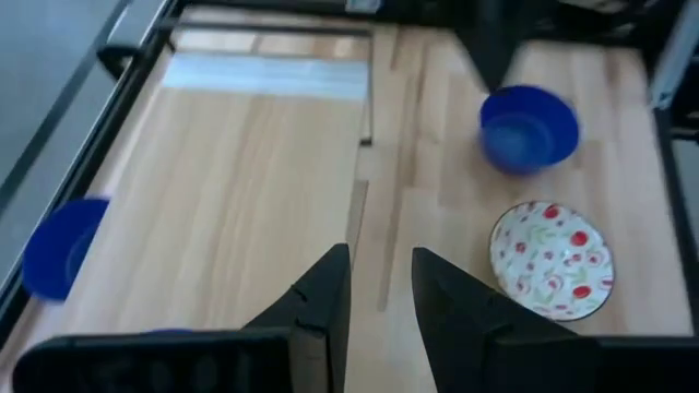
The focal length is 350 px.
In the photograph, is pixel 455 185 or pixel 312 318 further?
pixel 455 185

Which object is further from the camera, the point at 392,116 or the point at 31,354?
the point at 392,116

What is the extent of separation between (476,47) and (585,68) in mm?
408

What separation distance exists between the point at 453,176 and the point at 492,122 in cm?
9.7

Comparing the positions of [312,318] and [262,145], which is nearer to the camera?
[312,318]

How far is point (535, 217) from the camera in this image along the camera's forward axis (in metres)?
0.385

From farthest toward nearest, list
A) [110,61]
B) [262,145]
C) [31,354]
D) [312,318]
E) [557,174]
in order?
[110,61]
[557,174]
[262,145]
[312,318]
[31,354]

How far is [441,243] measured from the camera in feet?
1.354

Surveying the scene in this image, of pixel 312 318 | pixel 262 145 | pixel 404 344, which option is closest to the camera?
pixel 312 318

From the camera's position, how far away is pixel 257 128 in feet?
1.017

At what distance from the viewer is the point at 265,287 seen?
10.01 inches

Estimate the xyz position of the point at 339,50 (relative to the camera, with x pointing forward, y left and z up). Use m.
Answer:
(0.536, 0.020, 0.227)

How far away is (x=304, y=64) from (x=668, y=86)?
483 mm

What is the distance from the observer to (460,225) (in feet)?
1.381

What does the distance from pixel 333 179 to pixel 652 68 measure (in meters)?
0.511

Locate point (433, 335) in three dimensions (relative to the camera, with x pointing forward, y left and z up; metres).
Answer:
(0.086, -0.020, -0.033)

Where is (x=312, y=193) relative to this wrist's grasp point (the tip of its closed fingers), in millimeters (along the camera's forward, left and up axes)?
(174, 42, 24)

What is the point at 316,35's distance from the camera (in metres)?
0.548

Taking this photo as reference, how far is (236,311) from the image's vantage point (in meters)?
0.248

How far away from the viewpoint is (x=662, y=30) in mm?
473

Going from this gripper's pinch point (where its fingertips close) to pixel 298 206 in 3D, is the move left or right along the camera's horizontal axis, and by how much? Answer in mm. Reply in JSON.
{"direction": "left", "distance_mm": 52}

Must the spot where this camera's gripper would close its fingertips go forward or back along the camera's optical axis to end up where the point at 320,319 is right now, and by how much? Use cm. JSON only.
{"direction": "back", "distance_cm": 4.6}

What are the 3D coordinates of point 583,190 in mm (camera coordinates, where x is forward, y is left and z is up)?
(432, -285, 12)

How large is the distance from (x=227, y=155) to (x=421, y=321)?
0.821 feet

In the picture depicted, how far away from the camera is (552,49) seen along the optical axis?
20.43 inches

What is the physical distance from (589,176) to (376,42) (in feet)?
1.151

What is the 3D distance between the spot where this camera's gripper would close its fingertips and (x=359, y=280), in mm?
299
